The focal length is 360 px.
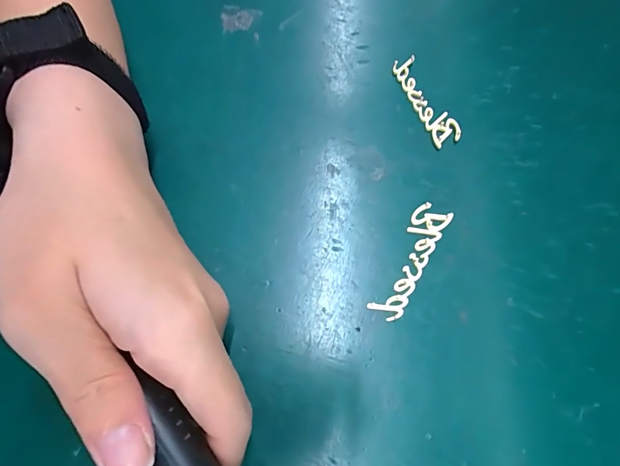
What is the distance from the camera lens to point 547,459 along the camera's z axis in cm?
15.0

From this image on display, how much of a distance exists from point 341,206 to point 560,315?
4.65 inches

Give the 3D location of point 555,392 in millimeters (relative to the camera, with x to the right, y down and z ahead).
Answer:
(109, 71, 159)

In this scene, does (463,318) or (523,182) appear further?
(523,182)

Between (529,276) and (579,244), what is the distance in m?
0.037

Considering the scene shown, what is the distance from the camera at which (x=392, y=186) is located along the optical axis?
197 millimetres

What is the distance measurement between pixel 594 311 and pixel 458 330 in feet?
0.221

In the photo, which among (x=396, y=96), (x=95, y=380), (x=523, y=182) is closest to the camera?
(x=95, y=380)

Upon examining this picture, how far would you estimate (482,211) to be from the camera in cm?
19.3

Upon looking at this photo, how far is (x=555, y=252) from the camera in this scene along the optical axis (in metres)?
0.186

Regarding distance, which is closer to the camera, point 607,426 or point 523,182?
point 607,426

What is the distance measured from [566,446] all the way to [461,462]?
0.046 meters

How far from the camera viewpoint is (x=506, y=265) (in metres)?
0.181

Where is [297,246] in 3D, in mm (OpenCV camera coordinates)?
(-6, 7, 185)

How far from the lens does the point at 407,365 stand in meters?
0.162

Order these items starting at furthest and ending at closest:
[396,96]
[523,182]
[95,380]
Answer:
[396,96] > [523,182] > [95,380]

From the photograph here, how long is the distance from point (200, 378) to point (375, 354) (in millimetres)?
85

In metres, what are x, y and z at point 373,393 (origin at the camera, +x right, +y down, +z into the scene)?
(0.028, 0.071, 0.158)

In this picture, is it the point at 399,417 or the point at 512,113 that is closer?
the point at 399,417

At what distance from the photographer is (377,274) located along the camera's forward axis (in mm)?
178

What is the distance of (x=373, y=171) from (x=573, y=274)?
0.113 metres

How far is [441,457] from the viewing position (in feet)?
0.490

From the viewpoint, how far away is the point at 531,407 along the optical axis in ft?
0.516
